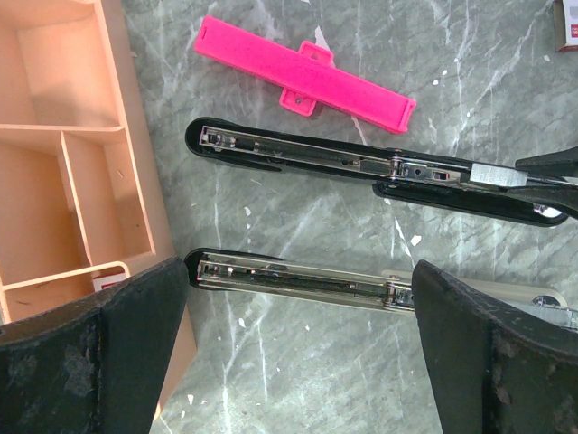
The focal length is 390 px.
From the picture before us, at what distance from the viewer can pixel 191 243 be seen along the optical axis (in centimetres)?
29.1

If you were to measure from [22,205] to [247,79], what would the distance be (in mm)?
165

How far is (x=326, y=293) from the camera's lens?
0.267 metres

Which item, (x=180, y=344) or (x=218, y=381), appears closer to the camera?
(x=180, y=344)

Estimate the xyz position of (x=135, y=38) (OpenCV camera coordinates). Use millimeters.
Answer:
(-111, -129, 289)

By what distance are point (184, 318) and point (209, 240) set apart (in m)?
0.057

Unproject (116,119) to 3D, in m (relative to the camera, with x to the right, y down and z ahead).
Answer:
(-0.112, -0.063, 0.261)

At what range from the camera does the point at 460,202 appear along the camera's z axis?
283mm

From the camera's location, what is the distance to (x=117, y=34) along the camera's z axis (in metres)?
0.265

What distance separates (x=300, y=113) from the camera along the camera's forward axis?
0.281m

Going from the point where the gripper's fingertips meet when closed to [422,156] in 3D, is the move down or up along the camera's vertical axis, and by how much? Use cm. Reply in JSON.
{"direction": "up", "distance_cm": 6.0}

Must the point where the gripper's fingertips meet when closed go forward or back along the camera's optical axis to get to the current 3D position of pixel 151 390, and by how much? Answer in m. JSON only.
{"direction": "back", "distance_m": 0.031}

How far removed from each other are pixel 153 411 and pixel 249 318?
17.1 centimetres

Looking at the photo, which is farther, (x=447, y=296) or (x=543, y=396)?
(x=447, y=296)

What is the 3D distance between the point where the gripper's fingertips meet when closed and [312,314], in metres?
0.153

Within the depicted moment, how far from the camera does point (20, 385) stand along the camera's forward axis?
0.220ft

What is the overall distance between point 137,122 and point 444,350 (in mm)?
239

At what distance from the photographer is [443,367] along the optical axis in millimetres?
108

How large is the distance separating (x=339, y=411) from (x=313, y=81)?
0.801 feet

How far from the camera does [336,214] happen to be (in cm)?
29.2

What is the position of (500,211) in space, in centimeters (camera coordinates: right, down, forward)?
(16.1, -0.4, 28.4)

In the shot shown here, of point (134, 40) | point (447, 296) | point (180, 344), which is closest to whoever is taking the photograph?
point (447, 296)

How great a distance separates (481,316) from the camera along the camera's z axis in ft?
0.286

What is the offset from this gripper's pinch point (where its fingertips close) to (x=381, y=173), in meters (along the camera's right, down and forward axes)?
(0.060, -0.048, 0.115)

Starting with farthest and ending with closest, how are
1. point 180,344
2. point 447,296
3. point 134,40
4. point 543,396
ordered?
1. point 134,40
2. point 180,344
3. point 447,296
4. point 543,396

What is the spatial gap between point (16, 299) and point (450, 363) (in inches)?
8.29
